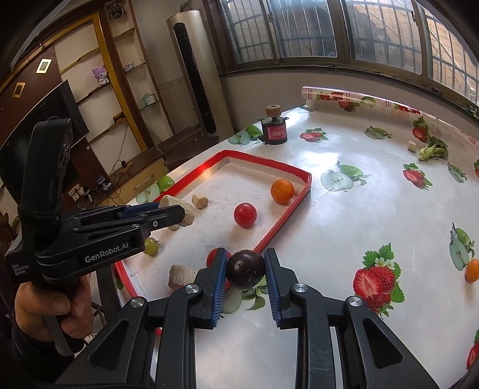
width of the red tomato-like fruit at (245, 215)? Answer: It measures about 31 millimeters.
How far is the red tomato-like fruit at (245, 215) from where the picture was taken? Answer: It's about 244 millimeters away.
